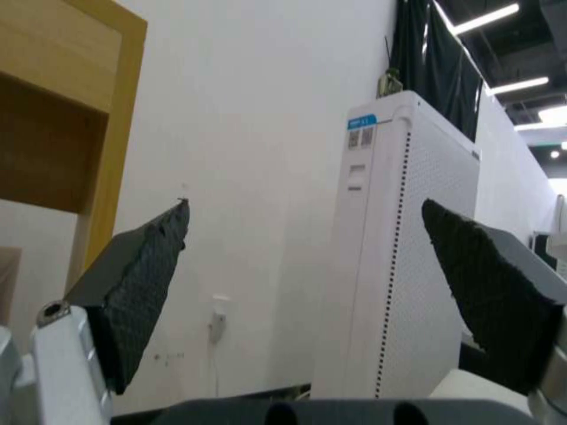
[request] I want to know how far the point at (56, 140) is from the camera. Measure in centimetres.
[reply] about 58.0 cm
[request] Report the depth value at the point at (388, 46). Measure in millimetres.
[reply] about 1835 mm
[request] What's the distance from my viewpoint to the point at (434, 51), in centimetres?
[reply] about 206.9 cm
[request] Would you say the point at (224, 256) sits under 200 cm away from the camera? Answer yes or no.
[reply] yes
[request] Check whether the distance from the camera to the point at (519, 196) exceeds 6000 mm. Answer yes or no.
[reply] no
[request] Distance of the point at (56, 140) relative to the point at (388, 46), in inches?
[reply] about 71.9 in
